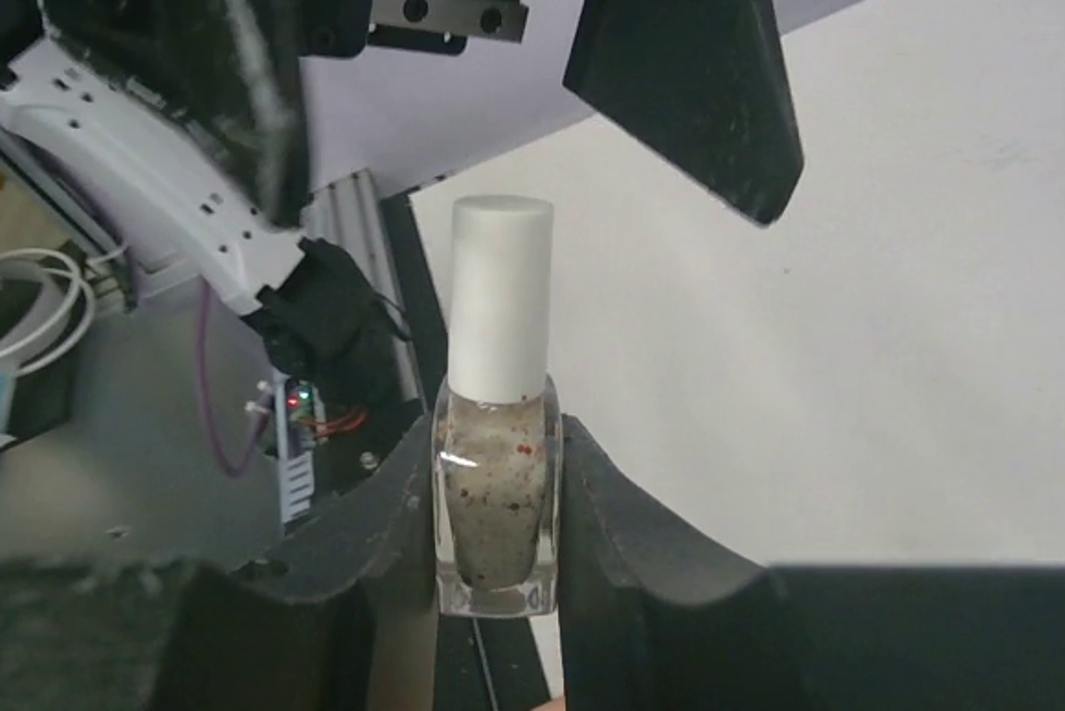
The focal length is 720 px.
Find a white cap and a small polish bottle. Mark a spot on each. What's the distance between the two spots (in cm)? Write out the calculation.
White cap: at (502, 234), depth ≈ 10.2 cm
Small polish bottle: at (498, 421), depth ≈ 10.8 cm
Offset in the image plane ≈ 2.7 cm
Depth offset = 10.8 - 10.2 = 0.6 cm
Straight-line distance = sqrt(offset in the image plane^2 + depth offset^2) = sqrt(2.7^2 + 0.6^2) = 2.8 cm
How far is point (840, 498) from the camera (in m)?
0.443
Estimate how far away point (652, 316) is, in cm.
57.4
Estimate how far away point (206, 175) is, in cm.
45.7
